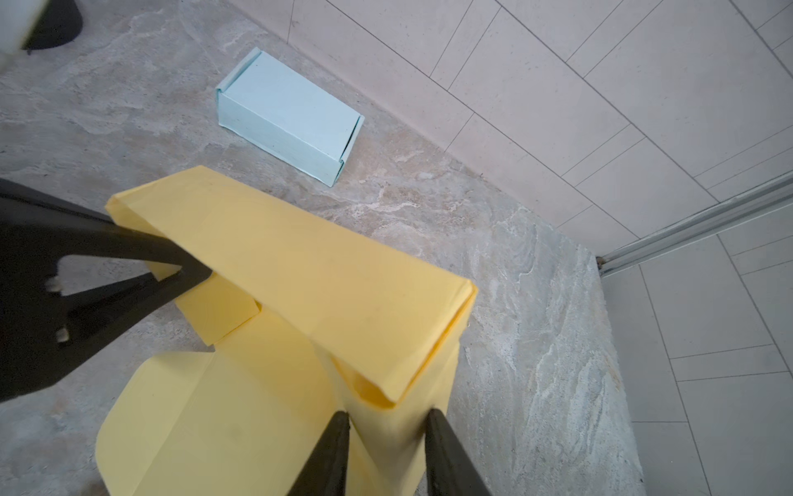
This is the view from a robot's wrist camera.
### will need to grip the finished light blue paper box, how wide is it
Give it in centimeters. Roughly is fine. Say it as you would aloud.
eleven centimetres

